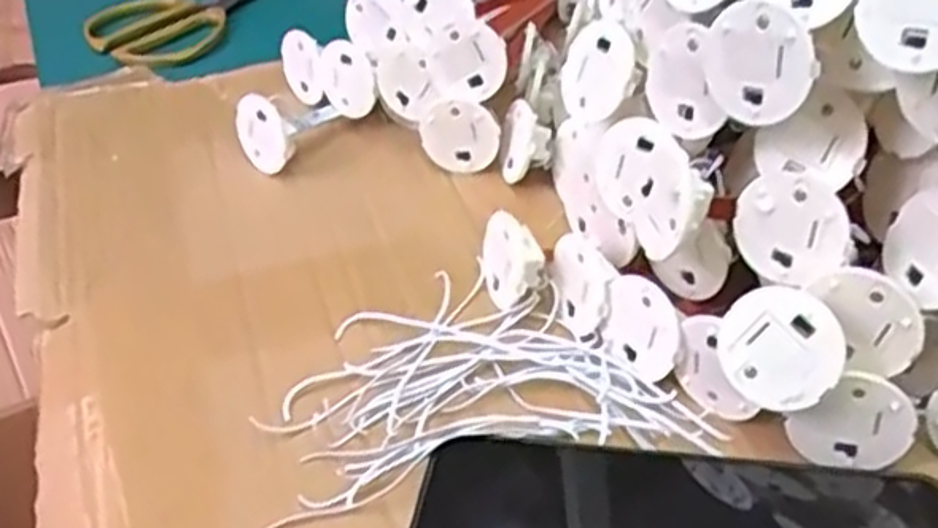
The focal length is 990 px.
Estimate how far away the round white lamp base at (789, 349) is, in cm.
31.6
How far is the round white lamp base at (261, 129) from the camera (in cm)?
48.7
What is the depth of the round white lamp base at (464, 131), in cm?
47.7
